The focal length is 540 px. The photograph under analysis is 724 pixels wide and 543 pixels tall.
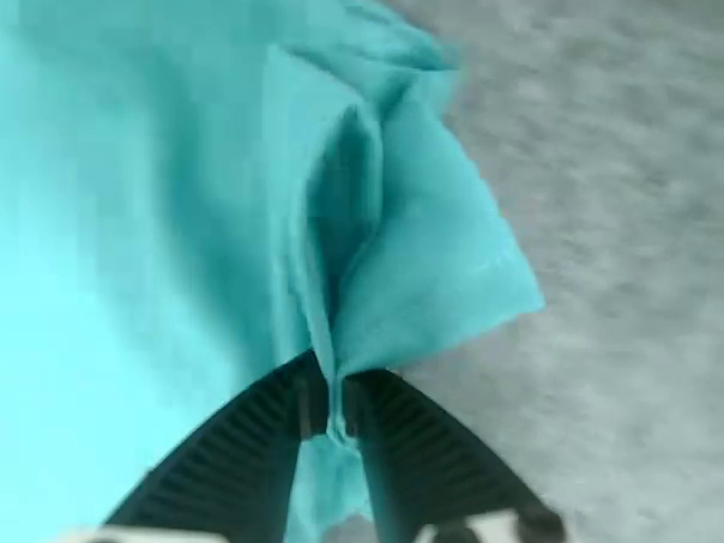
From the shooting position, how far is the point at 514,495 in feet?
0.27

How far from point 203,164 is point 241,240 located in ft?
0.07

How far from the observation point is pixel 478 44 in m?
0.13

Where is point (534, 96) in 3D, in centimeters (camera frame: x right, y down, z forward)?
(4.1, -4.2, 12.9)

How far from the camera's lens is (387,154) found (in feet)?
0.41

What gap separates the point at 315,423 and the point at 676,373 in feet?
0.33

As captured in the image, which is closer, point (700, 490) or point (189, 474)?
point (189, 474)

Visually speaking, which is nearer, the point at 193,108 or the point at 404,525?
the point at 404,525

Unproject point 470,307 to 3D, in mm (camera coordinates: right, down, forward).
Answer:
(27, 9, 133)

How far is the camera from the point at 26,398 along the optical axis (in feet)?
0.50

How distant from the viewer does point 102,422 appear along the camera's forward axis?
155 mm

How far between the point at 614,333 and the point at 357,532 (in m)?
0.10

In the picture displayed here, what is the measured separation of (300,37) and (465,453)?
0.304 feet

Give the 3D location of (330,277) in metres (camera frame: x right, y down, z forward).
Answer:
(-0.008, 0.002, 0.136)

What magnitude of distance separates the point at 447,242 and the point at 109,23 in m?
0.09

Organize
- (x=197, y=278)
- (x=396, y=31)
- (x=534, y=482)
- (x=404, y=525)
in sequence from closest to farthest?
(x=404, y=525) < (x=396, y=31) < (x=197, y=278) < (x=534, y=482)

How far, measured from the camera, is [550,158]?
0.13 metres

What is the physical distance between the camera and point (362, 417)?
11.5 cm

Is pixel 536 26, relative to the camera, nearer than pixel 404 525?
No

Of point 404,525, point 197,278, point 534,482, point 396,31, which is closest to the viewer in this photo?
point 404,525

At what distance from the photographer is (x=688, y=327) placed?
14.5cm

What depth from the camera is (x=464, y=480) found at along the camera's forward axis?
87 mm

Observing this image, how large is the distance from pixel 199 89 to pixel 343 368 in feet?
0.24
